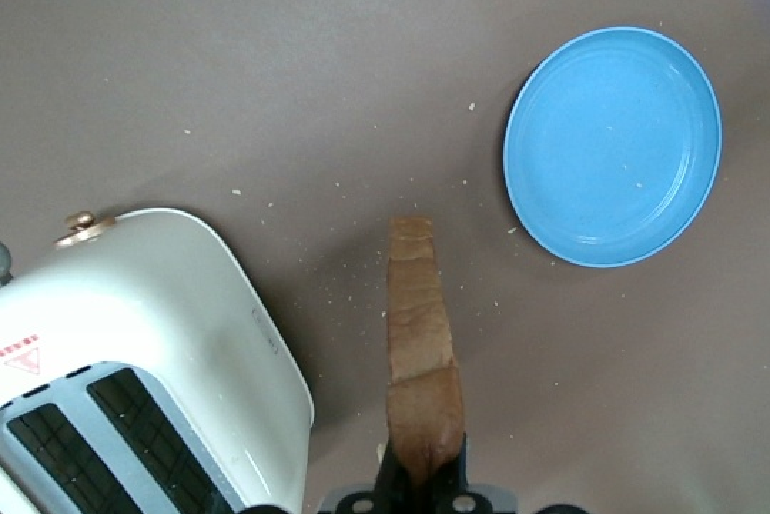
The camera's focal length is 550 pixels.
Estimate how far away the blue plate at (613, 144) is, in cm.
45.8
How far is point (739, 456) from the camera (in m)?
0.614
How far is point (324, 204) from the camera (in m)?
0.442
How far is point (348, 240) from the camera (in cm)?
45.4
